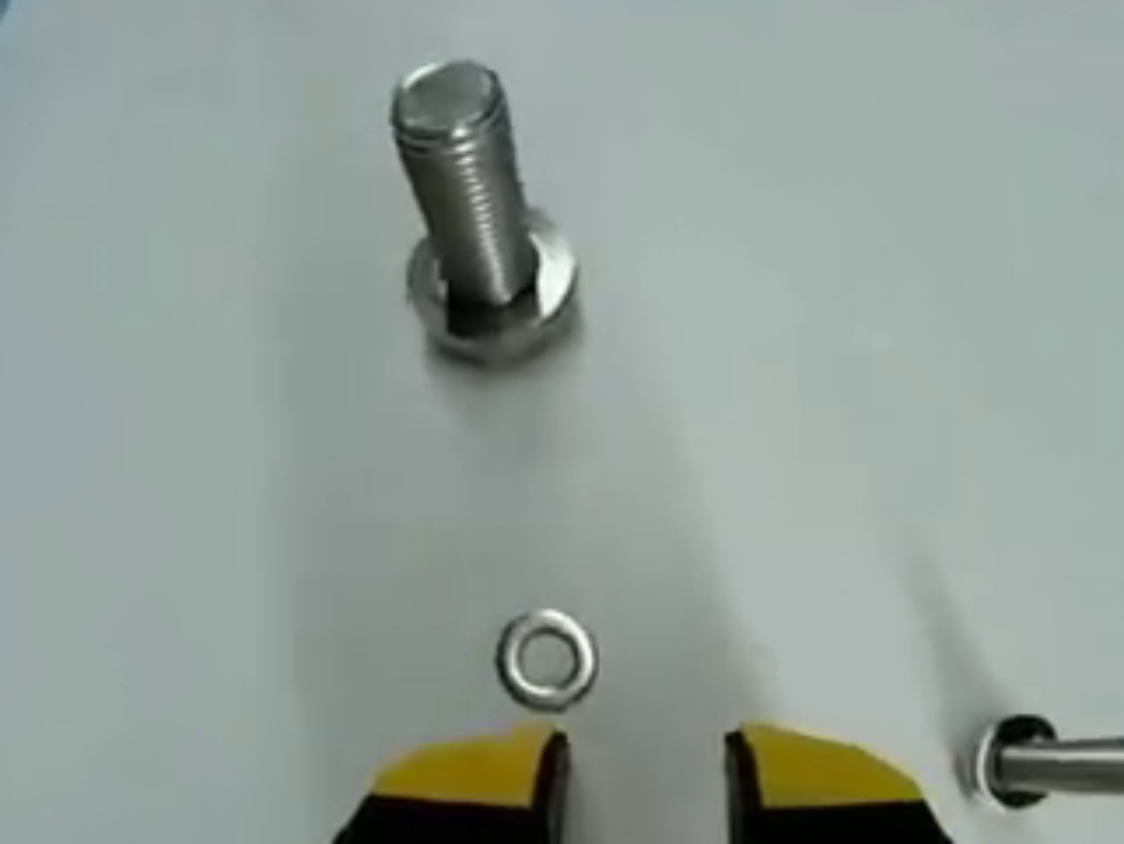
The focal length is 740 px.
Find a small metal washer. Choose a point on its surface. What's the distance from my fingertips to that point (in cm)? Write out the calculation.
Where the fingertips would meet: pixel (680, 705), depth ≈ 12.8 cm
Small metal washer: pixel (547, 625), depth ≈ 13.9 cm
Forward = object depth − fingertip depth = 13.9 − 12.8 = 1.1 cm
Right of the fingertips ≈ -2.5 cm
Down from the fingertips ≈ -1.2 cm
Distance = √(forward² + right² + down²) = √(1.1² + (-2.5)² + (-1.2)²) = 3.0 cm
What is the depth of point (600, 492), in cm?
15.0
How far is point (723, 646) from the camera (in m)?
0.137
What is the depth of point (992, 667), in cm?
13.3
